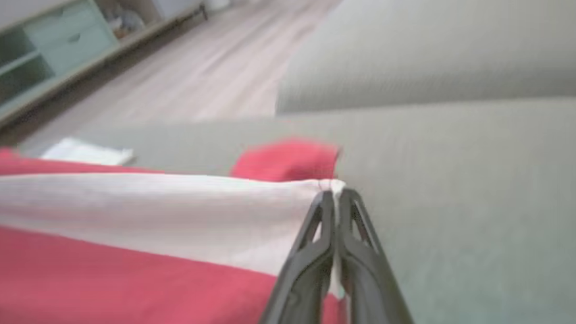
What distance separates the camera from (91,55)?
214.5 centimetres

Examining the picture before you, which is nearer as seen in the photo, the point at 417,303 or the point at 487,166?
the point at 417,303

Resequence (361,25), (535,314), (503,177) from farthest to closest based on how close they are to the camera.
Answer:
(361,25) → (503,177) → (535,314)

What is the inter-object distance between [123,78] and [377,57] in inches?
85.51

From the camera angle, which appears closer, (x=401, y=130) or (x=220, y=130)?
(x=401, y=130)

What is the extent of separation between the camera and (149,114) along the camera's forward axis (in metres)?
1.62

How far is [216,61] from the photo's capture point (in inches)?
77.27

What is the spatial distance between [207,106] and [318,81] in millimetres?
1065

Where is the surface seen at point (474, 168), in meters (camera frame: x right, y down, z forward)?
(0.130, 0.005, 0.212)

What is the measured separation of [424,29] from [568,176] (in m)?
0.38

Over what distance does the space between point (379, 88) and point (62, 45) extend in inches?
85.03

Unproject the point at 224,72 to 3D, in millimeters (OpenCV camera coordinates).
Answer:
(-331, -474, 1798)

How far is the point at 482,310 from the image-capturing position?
13.9cm

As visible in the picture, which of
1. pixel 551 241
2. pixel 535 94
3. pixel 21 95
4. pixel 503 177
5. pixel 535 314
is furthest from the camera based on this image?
pixel 21 95

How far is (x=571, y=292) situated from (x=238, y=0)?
12.050ft

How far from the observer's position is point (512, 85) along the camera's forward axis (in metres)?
0.39

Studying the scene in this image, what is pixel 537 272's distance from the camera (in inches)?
5.66

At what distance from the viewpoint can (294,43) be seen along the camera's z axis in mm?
1848

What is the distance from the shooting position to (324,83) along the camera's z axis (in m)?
0.51

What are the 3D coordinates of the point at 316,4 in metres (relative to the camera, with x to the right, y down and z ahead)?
(0.209, -1.139, 2.388)

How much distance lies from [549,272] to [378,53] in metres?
0.42

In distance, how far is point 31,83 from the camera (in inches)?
82.61

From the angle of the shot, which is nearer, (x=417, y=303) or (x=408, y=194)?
(x=417, y=303)
